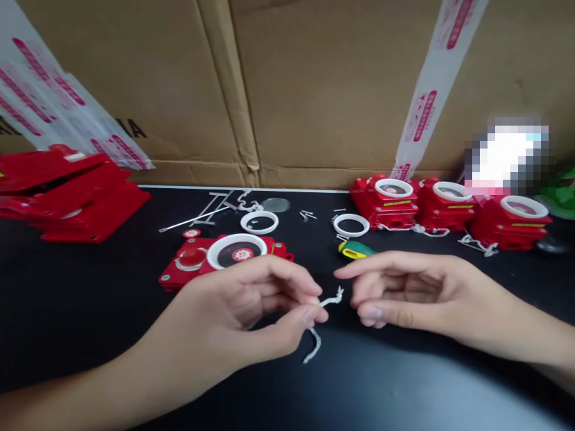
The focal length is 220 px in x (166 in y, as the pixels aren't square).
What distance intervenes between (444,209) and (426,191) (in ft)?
0.147

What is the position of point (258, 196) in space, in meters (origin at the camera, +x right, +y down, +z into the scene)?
(-0.049, -0.045, 0.388)

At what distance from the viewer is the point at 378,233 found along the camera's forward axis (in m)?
0.315

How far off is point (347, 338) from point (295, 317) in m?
0.134

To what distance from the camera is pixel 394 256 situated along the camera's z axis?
16.0 cm

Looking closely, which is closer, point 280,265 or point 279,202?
point 280,265

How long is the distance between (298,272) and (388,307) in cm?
7.1

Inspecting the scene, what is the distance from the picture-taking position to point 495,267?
25.9cm

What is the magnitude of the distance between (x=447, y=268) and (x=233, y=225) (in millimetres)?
269

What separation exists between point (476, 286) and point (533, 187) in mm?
370

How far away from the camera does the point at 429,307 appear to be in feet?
0.440

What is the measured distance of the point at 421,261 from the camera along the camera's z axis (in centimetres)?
15.2

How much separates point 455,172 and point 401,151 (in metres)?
0.121

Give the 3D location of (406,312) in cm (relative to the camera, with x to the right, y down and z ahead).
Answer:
(8.0, 8.6, 13.6)

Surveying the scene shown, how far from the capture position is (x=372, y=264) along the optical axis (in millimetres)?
163

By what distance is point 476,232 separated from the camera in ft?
0.954

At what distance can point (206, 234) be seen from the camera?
30.4 centimetres

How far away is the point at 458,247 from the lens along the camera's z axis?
0.284m

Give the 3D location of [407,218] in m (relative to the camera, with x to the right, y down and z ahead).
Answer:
(0.185, 0.005, 0.312)
